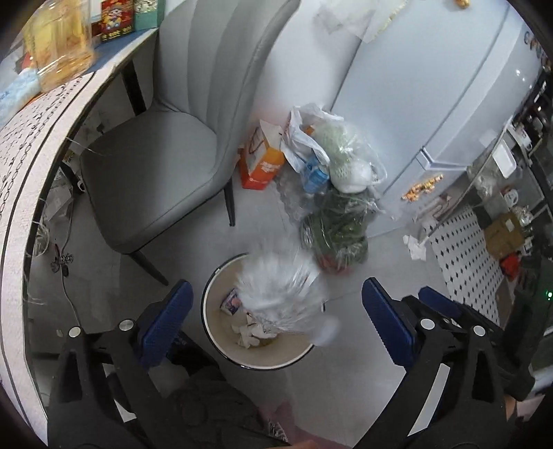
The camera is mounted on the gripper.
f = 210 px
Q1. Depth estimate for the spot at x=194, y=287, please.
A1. about 29.5 in

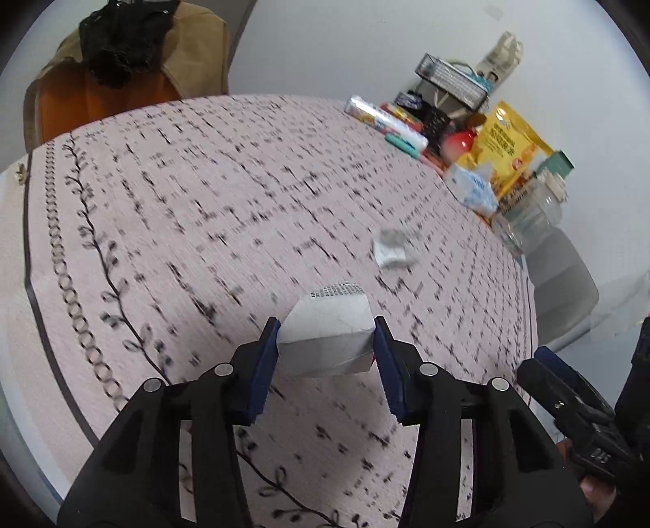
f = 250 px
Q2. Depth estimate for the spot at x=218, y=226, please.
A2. about 6.9 in

